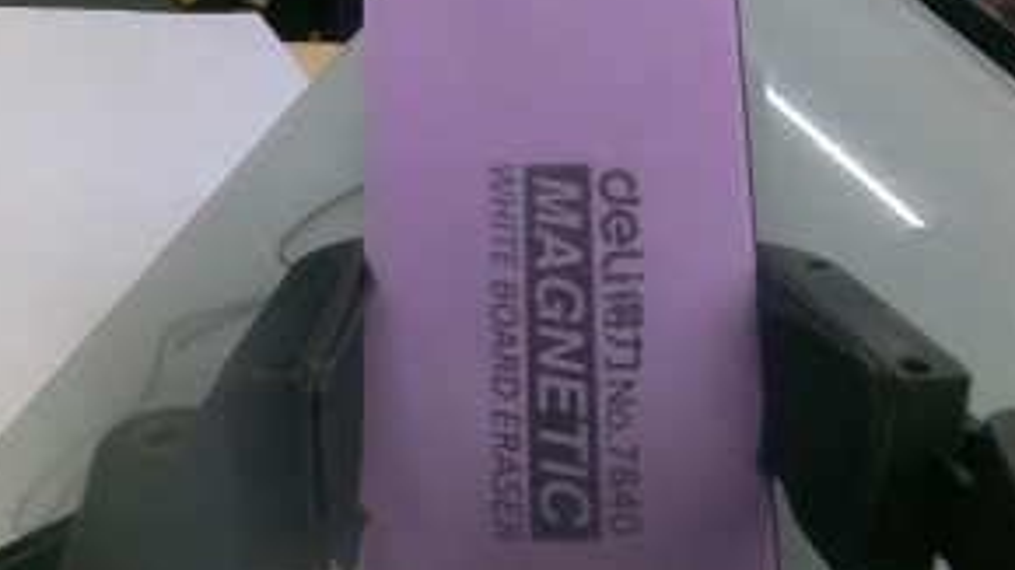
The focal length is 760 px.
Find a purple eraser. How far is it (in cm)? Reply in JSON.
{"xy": [568, 501], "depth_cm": 8.0}
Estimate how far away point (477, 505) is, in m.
0.080
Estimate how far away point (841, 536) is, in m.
0.070
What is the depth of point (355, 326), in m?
0.078
